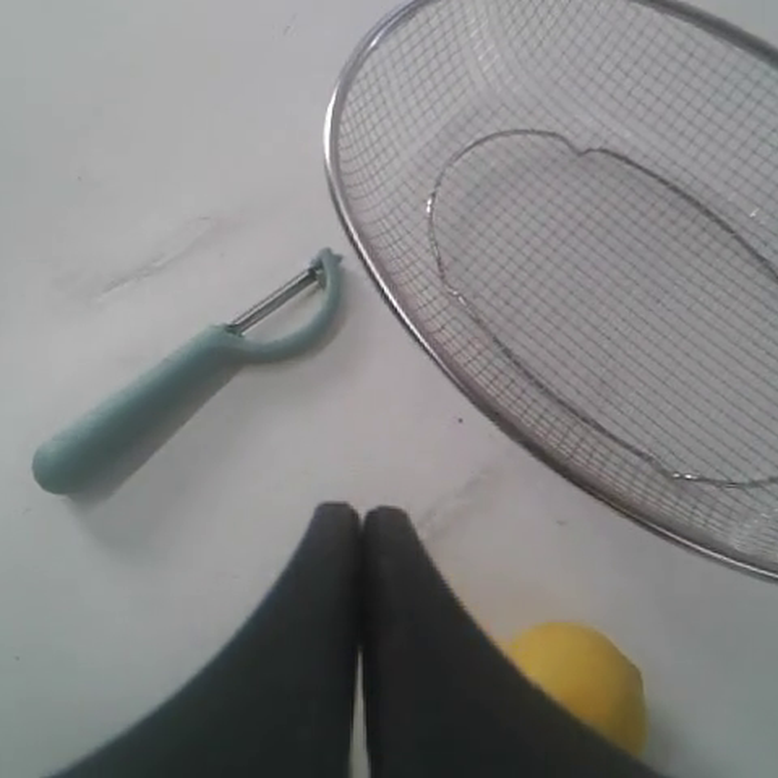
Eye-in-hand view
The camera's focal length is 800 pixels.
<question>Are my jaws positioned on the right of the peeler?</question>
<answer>Yes</answer>
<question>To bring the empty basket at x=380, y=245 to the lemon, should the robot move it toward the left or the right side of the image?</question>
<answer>right</answer>
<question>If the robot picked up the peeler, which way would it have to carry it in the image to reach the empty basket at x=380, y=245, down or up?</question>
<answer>up</answer>
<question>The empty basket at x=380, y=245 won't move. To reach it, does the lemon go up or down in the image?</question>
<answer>up</answer>
